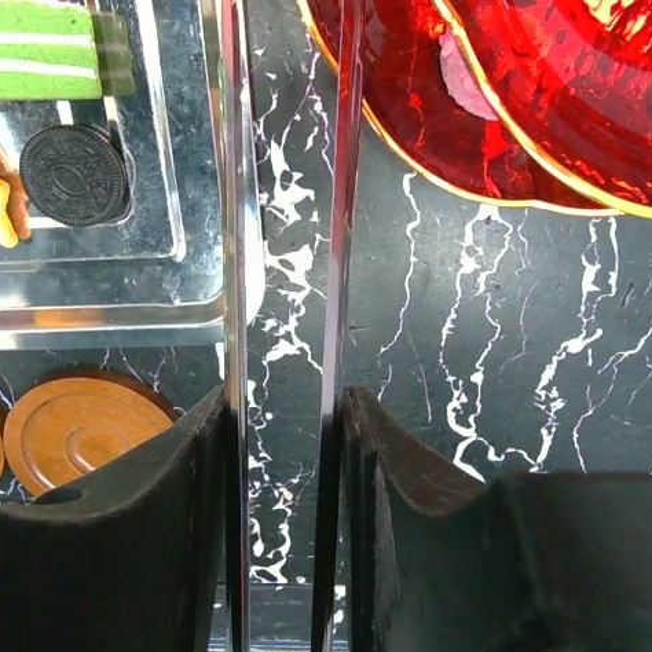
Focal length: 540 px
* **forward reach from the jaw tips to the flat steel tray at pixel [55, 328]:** 11 cm.
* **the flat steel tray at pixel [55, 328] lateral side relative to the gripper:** Left.
